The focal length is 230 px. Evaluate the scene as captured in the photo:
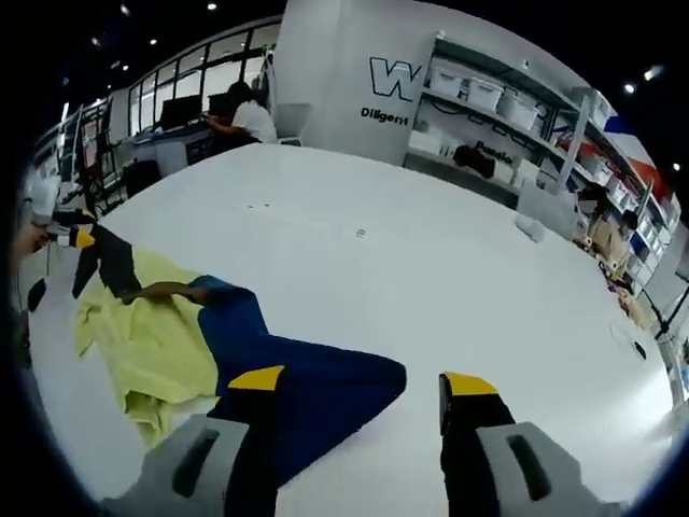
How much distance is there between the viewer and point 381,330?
24.9cm

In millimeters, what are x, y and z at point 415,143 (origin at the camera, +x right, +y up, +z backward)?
(472, 1045, -1626)

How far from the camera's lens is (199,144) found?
4.853ft

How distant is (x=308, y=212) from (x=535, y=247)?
2.163 ft

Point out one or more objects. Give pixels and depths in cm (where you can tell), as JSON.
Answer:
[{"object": "blue sleeve", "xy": [301, 393]}, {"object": "white table", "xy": [431, 280], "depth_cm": 33.0}]

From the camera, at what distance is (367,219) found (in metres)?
0.439

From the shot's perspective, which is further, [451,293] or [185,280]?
[451,293]

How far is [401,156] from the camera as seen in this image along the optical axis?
2243 millimetres

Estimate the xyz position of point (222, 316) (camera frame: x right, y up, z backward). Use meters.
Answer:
(-0.143, -0.048, -0.205)

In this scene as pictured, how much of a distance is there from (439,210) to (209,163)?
2.586ft

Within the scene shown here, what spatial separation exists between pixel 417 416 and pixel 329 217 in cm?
35.9

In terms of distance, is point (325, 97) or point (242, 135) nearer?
point (242, 135)

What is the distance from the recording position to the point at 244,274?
27.5 centimetres

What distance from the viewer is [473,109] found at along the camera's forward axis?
4.267 ft

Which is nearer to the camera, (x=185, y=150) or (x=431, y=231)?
(x=431, y=231)

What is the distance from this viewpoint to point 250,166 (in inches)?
23.97

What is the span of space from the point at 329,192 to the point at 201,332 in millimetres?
420

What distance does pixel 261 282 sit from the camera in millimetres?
270
